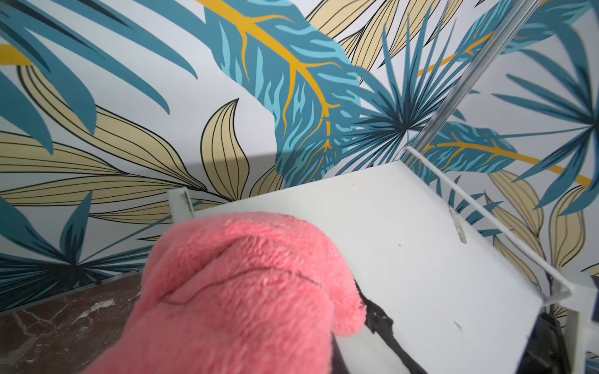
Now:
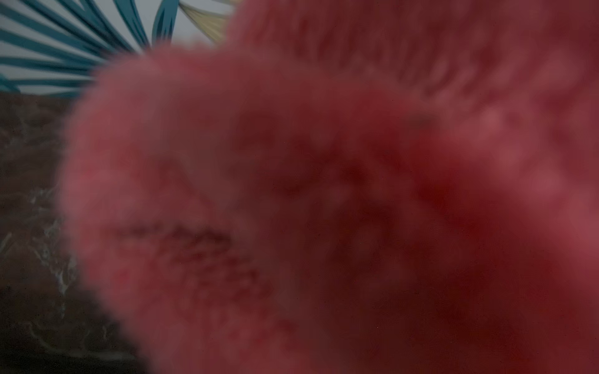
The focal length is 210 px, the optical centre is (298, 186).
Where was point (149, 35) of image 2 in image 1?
[56, 243]
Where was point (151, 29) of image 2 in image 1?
[58, 238]
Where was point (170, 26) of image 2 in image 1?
[81, 229]
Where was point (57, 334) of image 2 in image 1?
out of view
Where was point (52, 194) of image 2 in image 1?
out of view
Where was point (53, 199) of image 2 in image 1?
out of view
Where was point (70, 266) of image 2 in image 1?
out of view
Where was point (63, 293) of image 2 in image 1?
out of view
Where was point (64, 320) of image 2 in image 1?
out of view
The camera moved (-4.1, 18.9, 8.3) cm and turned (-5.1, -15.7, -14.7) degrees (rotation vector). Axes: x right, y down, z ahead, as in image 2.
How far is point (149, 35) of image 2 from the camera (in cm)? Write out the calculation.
Match in image 1: (56, 243)
Lens distortion: small, but non-square pixels can throw off triangulation
Depth by eye ≈ 33.0 cm
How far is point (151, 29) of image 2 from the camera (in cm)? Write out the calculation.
Match in image 1: (58, 238)
Lens distortion: small, but non-square pixels can throw off triangulation
Depth by eye ≈ 32.5 cm
